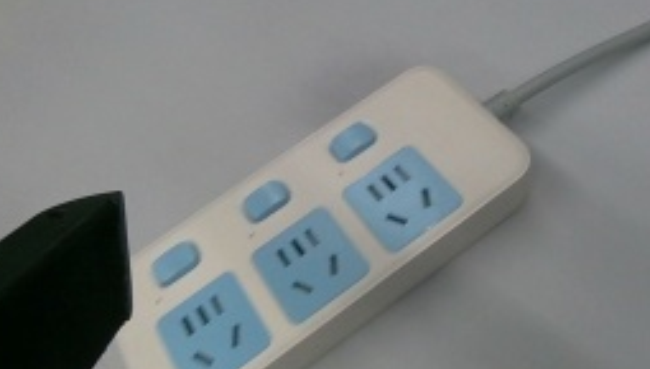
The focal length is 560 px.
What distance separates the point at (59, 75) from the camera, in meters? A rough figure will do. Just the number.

0.33

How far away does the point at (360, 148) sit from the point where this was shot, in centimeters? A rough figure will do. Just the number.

22

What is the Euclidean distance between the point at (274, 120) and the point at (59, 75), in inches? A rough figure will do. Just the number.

6

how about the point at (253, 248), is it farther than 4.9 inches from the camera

yes

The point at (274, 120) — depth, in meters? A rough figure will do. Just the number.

0.28

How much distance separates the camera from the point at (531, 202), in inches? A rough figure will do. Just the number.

9

